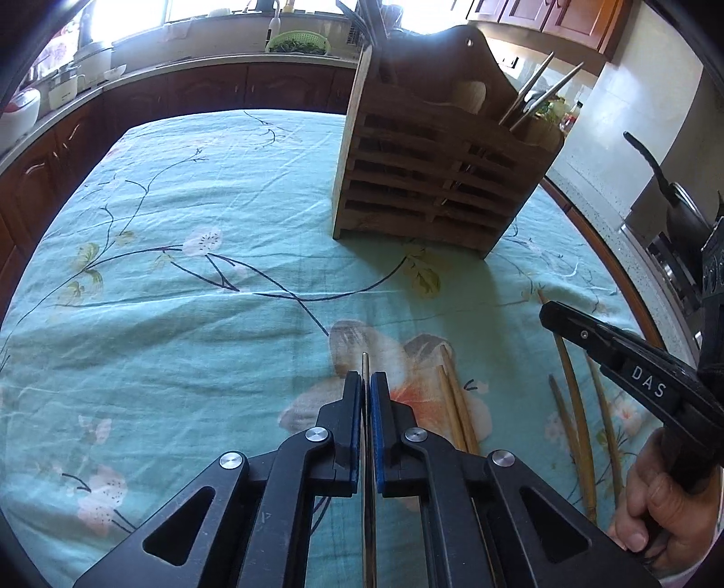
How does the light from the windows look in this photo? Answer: The windows at the top are very bright and washed out.
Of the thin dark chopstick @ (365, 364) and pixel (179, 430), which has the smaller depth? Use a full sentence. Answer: In the comparison between the thin dark chopstick @ (365, 364) and pixel (179, 430), the closer to the camera is pixel (179, 430).
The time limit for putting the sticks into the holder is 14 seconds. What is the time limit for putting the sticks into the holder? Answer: 14 seconds
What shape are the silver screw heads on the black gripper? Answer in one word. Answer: Round
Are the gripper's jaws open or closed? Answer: Closed on a thin stick
